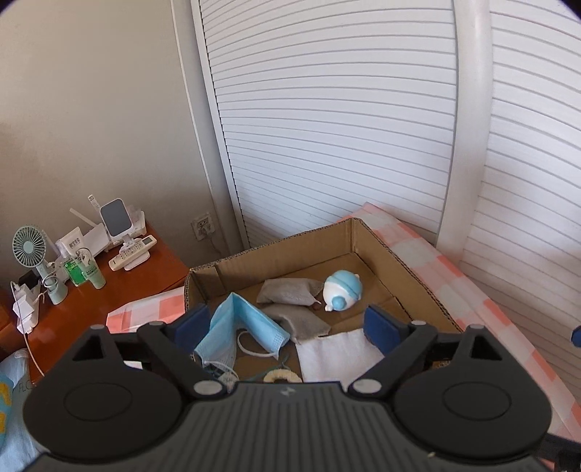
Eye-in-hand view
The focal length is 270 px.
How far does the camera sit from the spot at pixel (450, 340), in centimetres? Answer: About 8.1 centimetres
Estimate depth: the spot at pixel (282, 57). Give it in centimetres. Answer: About 49.8 centimetres
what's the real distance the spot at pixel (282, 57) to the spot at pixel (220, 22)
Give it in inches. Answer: About 10.9 inches
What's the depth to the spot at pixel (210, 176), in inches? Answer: About 36.7 inches
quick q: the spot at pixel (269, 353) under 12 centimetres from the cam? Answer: No
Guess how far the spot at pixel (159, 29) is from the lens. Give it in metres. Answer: About 0.574 metres
